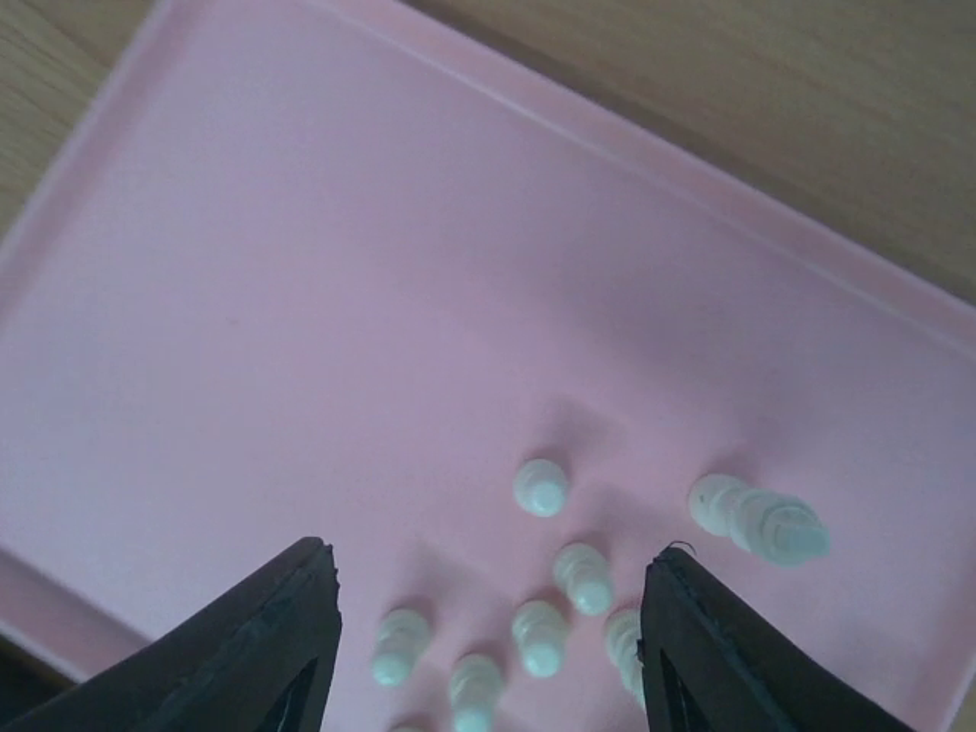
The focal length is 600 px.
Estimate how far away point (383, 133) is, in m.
0.192
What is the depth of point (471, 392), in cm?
18.5
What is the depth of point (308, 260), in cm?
19.0
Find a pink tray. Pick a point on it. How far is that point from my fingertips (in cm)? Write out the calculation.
Where the fingertips would meet: at (495, 576), depth ≈ 9.5 cm
Pink tray: at (337, 266), depth ≈ 18.9 cm
Ahead = object depth − fingertip depth = 18.9 − 9.5 = 9.4 cm
Right of the fingertips ≈ -4.9 cm
Down from the fingertips ≈ -6.5 cm
Straight-line distance = √(ahead² + right² + down²) = √(9.4² + (-4.9)² + (-6.5)²) = 12.4 cm
